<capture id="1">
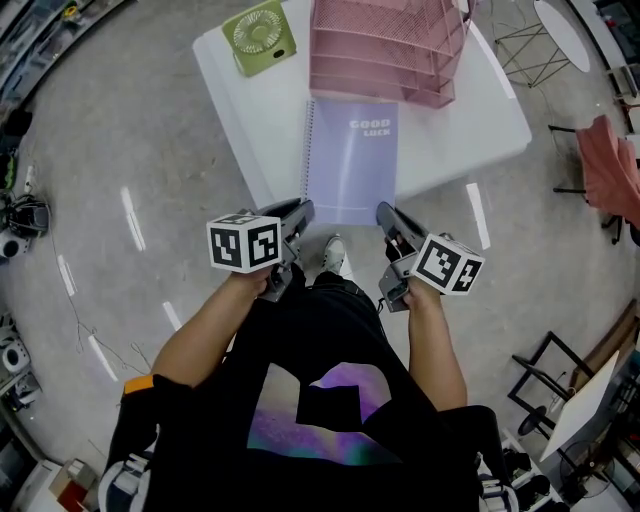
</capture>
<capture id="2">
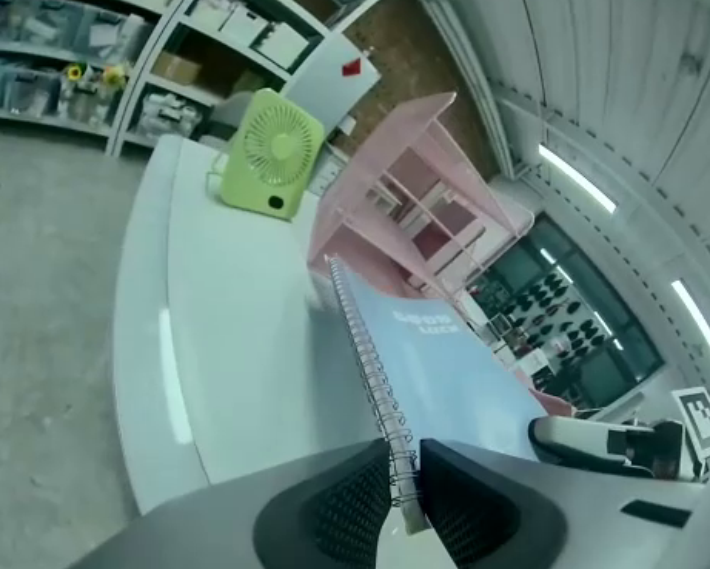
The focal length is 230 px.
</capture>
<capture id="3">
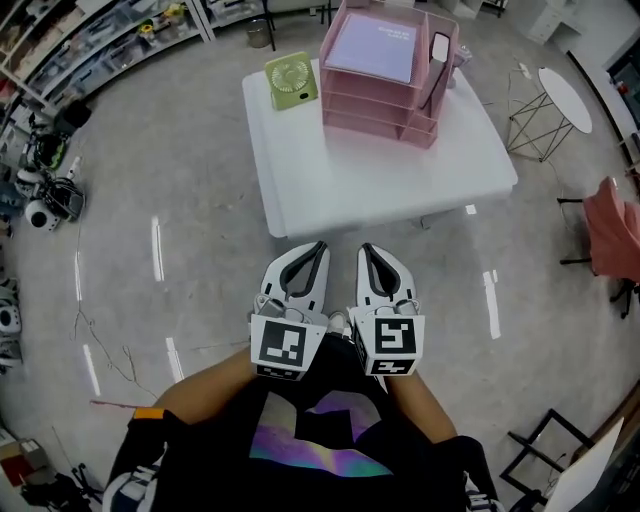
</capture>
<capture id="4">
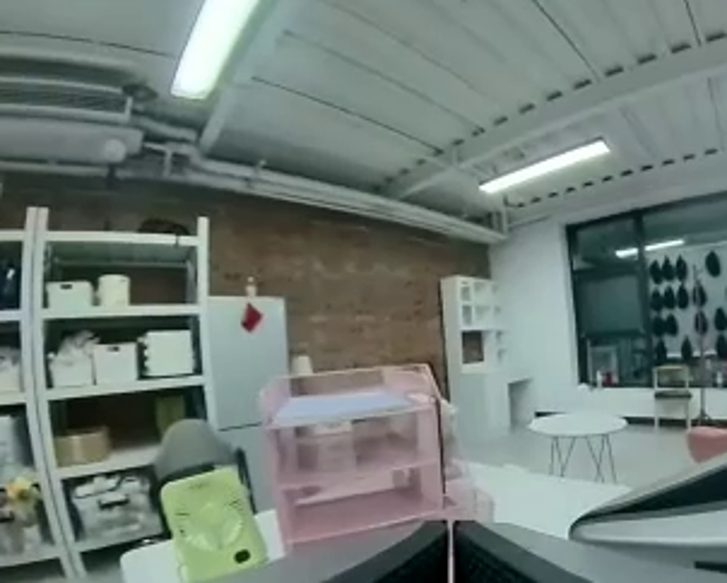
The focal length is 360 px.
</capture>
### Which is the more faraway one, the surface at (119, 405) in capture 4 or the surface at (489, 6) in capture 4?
surface at (119, 405) in capture 4

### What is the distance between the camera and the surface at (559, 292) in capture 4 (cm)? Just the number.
409.2

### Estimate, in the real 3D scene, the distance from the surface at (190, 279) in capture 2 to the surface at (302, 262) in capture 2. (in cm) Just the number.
15.3

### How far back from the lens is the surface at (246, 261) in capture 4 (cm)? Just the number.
316.5

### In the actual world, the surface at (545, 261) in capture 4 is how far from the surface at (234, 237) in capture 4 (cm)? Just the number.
357.5

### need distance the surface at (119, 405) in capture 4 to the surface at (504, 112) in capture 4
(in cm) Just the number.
358.2

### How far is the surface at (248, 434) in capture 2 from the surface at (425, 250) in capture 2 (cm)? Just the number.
49.3

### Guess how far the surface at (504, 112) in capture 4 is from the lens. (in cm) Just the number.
265.5

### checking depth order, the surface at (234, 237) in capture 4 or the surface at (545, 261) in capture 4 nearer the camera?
surface at (234, 237) in capture 4

